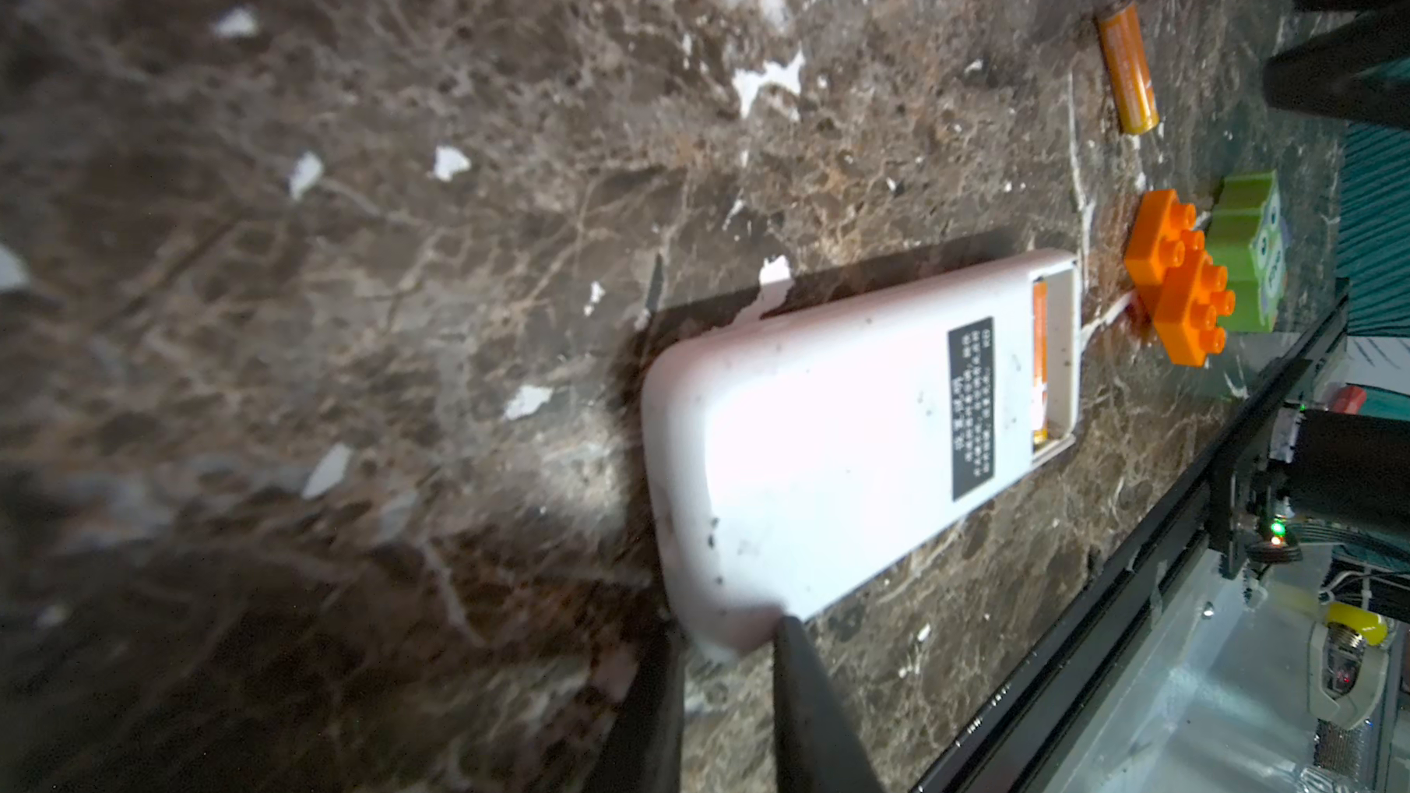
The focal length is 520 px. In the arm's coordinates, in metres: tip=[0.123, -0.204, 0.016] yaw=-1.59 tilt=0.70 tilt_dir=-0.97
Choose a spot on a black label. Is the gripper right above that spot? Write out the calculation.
Black label: at (970, 340)
Going straight down, the gripper lands at: (717, 649)
Gap right in the picture ~ 0.060 m
Gap up in the picture ~ 0.050 m
Picture right, in the arm's axes = (cos(yaw), sin(yaw)) = (cos(-1.59), sin(-1.59)) = (-0.019, -1.000)
Picture up, in the arm's axes = (-sin(yaw), cos(yaw)) = (1.000, -0.019)
Move = gap right * picture right + gap up * picture up = 0.060 * (-0.019, -1.000) + 0.050 * (1.000, -0.019) = (0.049, -0.061) m
Target = tip + move = (0.123, -0.204) + (0.049, -0.061) = (0.172, -0.265) m
Length of the move = sqrt(0.049**2 + (-0.061)**2) = 0.078 m
Lined up (within 0.02 m)? 0.078 >= 0.02, so no
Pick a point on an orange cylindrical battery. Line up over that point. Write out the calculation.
Orange cylindrical battery: at (1121, 19)
Going straight down, the gripper lands at: (717, 649)
Gap right in the picture ~ 0.159 m
Gap up in the picture ~ 0.143 m
Picture right, in the arm's axes = (cos(yaw), sin(yaw)) = (cos(-1.59), sin(-1.59)) = (-0.019, -1.000)
Picture up, in the arm's axes = (-sin(yaw), cos(yaw)) = (1.000, -0.019)
Move = gap right * picture right + gap up * picture up = 0.159 * (-0.019, -1.000) + 0.143 * (1.000, -0.019) = (0.140, -0.162) m
Target = tip + move = (0.123, -0.204) + (0.140, -0.162) = (0.263, -0.366) m
Length of the move = sqrt(0.140**2 + (-0.162)**2) = 0.214 m
Already lined up (within 0.02 m)? 0.214 >= 0.02, so no
